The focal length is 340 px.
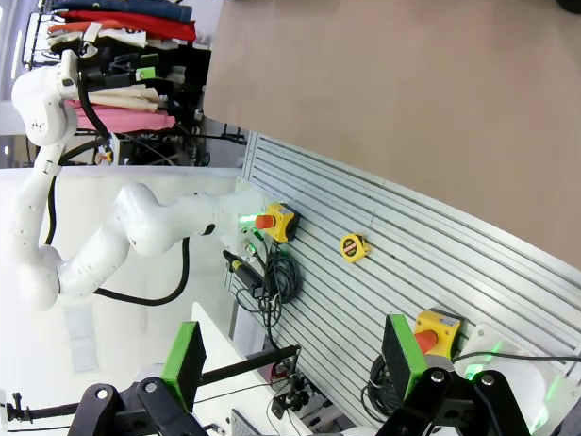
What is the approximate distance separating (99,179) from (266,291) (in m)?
1.267

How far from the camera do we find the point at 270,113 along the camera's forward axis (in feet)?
2.385

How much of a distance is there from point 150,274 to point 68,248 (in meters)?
0.559

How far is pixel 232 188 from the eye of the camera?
2.228 m

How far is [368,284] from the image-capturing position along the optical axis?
718 mm

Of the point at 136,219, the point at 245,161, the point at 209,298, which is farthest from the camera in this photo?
the point at 209,298

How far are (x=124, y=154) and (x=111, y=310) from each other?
1849 millimetres

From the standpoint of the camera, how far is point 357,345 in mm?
744

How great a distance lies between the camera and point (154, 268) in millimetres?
2019

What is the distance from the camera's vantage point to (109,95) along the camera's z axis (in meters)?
1.515

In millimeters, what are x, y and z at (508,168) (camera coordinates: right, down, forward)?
(269, -63, 359)

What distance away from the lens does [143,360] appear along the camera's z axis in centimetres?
218.3

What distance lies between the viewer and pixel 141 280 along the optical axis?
6.540 feet

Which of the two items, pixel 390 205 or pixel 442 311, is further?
pixel 390 205

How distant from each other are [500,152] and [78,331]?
7.549 feet

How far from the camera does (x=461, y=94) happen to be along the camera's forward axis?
15.73 inches

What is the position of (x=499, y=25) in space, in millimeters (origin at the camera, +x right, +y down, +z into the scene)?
(273, -254, 337)

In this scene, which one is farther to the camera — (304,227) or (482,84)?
(304,227)

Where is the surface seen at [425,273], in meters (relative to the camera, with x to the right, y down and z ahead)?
(0.255, 0.103, 0.606)

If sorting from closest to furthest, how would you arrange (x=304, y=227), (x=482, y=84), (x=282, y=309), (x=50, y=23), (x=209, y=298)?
(x=482, y=84) < (x=304, y=227) < (x=282, y=309) < (x=50, y=23) < (x=209, y=298)

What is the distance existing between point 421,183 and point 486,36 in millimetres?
232

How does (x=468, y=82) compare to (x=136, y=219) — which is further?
(x=136, y=219)

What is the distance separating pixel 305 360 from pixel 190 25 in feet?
5.629
